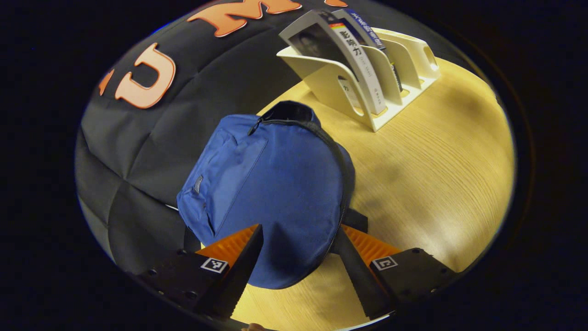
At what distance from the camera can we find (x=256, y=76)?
0.310 m

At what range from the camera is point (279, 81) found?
36.9 centimetres

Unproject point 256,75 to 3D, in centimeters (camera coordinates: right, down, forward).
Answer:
(-9.7, -27.9, 30.7)

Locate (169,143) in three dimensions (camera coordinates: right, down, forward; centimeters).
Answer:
(-34.9, -8.0, 30.0)

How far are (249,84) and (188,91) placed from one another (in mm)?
165

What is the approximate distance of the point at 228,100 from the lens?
1.073ft

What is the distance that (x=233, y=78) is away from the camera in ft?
0.917

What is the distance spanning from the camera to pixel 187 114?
27.8 centimetres

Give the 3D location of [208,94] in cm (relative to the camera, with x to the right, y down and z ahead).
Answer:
(-20.8, -20.5, 27.6)

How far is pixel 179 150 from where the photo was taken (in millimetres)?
344

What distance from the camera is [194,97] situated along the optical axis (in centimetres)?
25.5

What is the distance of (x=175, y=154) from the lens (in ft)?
1.123

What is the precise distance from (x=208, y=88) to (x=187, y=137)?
0.171 meters

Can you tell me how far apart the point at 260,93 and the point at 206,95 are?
0.161m

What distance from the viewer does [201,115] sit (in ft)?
1.021
